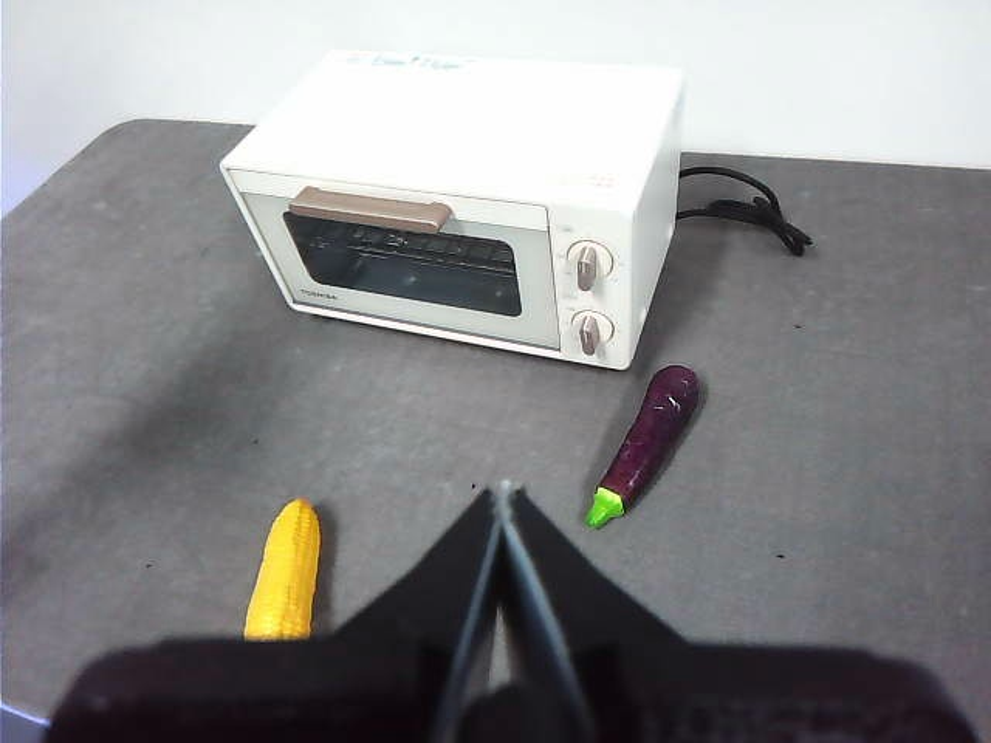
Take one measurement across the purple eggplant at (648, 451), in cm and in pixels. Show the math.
Real span ≈ 3.7 cm
Edge pixels: (625, 440), (665, 460)
Span in the image = √((665 − 625)² + (460 − 440)²) = 45 px
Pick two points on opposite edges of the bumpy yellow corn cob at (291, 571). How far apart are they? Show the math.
Real span ≈ 4.1 cm
Edge pixels: (261, 567), (316, 575)
Span in the image = √((316 − 261)² + (575 − 567)²) = 56 px
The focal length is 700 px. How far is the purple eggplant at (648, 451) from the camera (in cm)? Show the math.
Distance = focal length × real span / span in the image = 700 × 3.7 / 45 = 57.6 cm
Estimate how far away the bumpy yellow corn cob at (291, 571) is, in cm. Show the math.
Distance = focal length × real span / span in the image = 700 × 4.1 / 56 = 51.2 cm
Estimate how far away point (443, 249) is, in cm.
59.3
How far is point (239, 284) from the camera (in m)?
0.804
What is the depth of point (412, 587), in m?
0.091
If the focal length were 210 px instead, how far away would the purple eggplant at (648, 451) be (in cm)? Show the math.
Distance = focal length × real span / span in the image = 210 × 3.7 / 45 = 17.3 cm
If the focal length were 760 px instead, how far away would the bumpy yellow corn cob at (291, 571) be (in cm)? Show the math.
Distance = focal length × real span / span in the image = 760 × 4.1 / 56 = 55.6 cm
